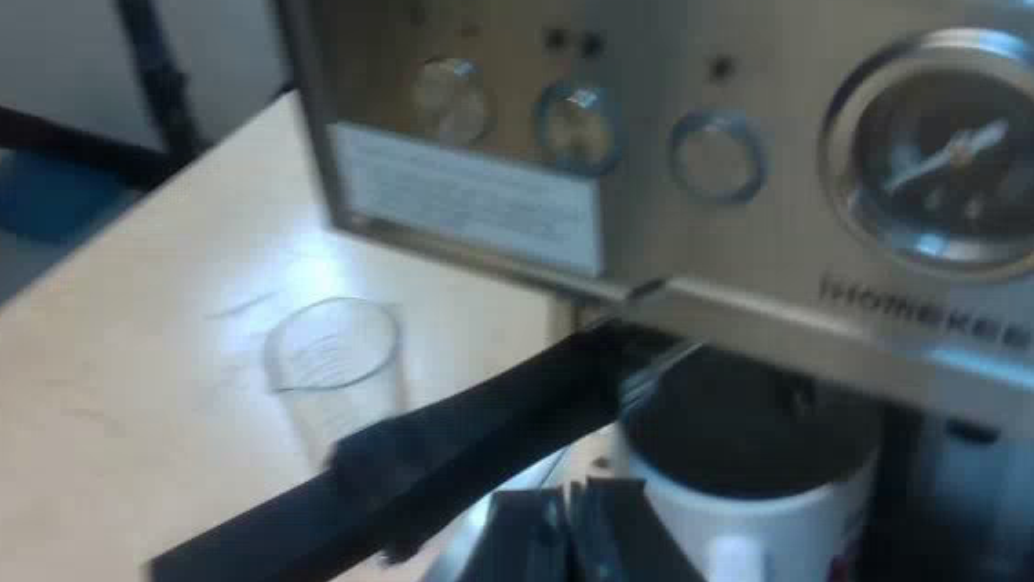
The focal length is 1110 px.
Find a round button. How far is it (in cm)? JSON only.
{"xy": [717, 163], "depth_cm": 21.5}
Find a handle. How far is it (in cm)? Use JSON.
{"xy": [398, 478], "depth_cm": 25.8}
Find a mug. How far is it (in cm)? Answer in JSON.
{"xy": [757, 484], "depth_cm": 31.0}
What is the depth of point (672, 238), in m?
0.23
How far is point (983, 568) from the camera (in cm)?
39.2
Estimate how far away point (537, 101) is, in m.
0.23
